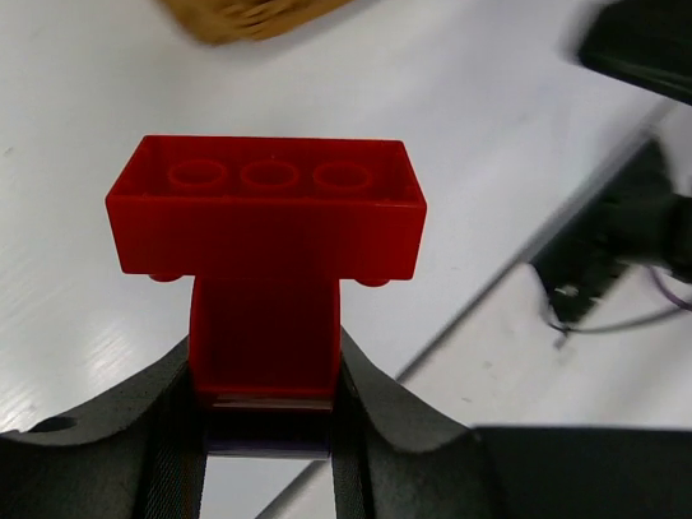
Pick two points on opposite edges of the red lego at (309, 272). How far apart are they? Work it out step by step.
Actual size ~ 6.0 cm
Edge pixels: (123, 269), (410, 275)
Size in pixels = sqrt((410 - 123)**2 + (275 - 269)**2) = 287 px
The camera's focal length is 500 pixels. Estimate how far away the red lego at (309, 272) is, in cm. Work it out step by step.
Distance = focal length * actual size / size in pixels = 500 * 6.0 / 287 = 10.5 cm
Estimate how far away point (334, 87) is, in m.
0.336
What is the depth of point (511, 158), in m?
0.411
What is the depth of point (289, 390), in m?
0.108
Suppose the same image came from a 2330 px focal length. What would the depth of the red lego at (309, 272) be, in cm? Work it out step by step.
Distance = focal length * actual size / size in pixels = 2330 * 6.0 / 287 = 48.7 cm
